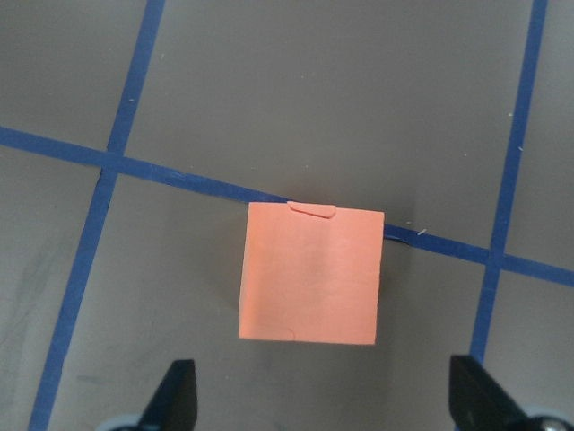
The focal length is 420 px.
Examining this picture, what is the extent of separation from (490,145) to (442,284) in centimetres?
9.1

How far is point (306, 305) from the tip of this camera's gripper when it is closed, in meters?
0.031

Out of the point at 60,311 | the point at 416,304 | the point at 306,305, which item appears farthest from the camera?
the point at 416,304

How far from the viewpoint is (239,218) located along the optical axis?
0.239 metres

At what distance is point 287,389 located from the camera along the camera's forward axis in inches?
9.37

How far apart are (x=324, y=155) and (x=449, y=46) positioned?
10.5 cm

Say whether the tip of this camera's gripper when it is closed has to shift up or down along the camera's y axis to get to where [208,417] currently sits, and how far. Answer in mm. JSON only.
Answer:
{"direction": "down", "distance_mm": 55}

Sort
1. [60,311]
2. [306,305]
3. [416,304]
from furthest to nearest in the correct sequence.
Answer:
1. [416,304]
2. [60,311]
3. [306,305]

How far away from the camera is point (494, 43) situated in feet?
0.851

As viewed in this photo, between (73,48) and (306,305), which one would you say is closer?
(306,305)

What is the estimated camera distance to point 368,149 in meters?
0.248

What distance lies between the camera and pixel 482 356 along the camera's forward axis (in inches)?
9.86

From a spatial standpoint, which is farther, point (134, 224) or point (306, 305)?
point (134, 224)

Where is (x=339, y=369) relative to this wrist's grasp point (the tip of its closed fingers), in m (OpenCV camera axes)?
(0.017, 0.031, 0.081)

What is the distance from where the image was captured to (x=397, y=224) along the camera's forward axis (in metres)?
0.248

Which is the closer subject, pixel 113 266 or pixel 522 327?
pixel 113 266

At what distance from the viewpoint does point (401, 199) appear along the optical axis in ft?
0.816

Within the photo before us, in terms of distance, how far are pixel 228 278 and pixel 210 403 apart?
7.0cm

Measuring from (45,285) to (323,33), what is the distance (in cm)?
21.3

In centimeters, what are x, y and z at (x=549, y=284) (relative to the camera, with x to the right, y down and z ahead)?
(16.1, 4.2, 25.7)

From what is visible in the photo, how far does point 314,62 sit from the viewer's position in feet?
0.809

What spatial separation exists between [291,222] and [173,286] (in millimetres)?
89

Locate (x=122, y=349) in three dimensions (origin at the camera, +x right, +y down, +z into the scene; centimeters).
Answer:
(-9.1, 7.3, 22.9)

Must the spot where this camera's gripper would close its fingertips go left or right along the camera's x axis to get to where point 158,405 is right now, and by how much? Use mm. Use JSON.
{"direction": "left", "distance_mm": 48}

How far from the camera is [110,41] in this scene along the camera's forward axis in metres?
0.235

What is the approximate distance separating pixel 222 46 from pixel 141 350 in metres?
0.179

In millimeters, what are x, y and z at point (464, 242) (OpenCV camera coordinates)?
(106, 16, 252)
